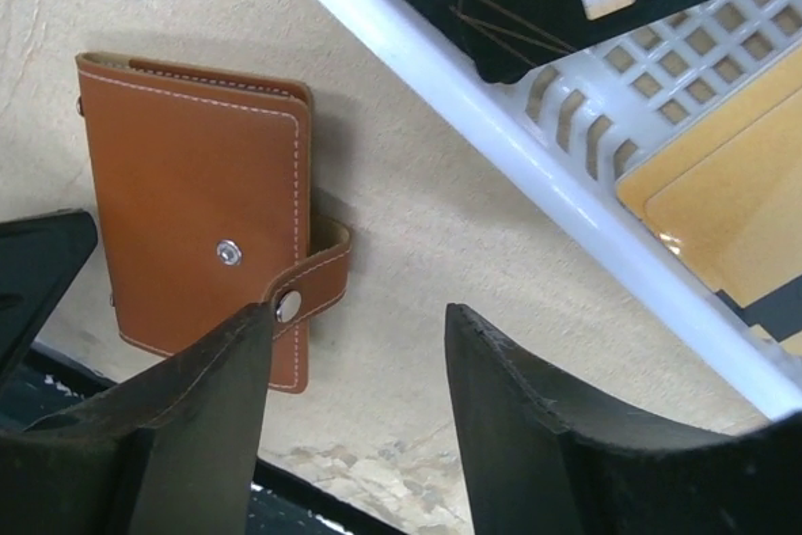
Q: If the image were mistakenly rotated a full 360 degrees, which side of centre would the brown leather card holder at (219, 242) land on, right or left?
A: left
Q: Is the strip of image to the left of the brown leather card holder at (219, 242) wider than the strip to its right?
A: no
